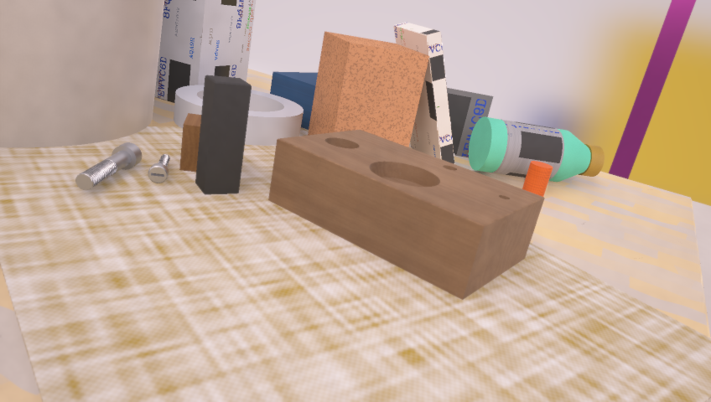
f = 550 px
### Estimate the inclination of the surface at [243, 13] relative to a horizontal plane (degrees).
90

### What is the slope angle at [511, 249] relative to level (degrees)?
90

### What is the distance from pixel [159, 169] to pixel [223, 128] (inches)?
1.9

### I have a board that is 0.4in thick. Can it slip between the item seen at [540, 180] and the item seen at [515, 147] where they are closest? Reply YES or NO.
YES

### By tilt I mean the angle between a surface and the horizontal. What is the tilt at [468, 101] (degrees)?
90

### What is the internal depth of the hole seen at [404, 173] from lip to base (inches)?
0.4

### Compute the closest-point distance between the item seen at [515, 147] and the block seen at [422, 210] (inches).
5.4

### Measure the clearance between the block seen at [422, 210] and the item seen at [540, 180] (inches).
5.3

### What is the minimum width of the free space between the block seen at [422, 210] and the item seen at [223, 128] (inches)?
0.7

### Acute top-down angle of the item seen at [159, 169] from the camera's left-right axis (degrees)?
80

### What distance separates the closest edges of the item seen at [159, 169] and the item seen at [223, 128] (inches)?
0.6

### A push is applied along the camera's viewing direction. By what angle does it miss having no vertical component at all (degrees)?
20

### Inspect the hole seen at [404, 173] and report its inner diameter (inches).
1.6

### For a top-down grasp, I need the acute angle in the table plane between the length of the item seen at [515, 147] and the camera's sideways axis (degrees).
8

